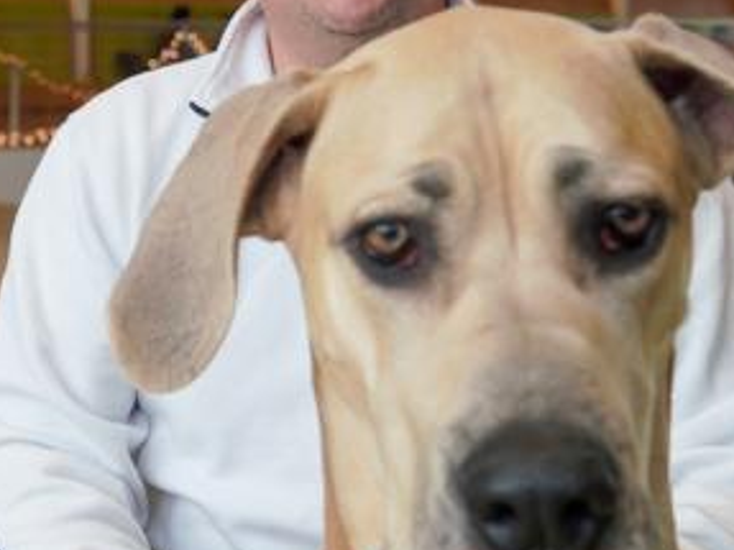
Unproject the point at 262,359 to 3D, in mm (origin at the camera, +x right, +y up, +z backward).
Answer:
(-105, -85, -1950)

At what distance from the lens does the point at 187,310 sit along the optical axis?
4.49 ft

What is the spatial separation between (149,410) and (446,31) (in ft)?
2.60

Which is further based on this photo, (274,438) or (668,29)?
(274,438)

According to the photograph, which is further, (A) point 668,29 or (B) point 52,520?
(B) point 52,520

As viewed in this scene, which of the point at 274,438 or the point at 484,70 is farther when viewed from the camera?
the point at 274,438

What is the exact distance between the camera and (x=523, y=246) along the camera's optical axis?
1.26 meters

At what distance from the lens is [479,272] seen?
1255mm

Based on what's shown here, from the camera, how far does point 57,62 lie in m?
15.2

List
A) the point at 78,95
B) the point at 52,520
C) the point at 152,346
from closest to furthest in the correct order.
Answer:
1. the point at 152,346
2. the point at 52,520
3. the point at 78,95

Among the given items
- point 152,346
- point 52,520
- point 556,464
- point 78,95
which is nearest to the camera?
point 556,464

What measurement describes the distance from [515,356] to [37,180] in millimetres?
1042

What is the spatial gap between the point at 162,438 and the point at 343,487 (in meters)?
0.68

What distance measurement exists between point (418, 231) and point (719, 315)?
27.0 inches

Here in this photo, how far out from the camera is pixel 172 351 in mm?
1375

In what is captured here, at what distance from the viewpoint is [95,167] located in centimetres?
204

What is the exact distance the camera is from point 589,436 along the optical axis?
3.74 feet

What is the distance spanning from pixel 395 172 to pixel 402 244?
1.8 inches

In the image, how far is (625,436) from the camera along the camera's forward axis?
3.82 feet

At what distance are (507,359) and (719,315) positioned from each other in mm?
760

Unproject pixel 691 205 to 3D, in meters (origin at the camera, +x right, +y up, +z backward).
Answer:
(0.22, 0.05, -1.38)

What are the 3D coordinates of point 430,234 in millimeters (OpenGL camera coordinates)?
(41, 26, -1270)

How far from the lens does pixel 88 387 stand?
6.48 ft
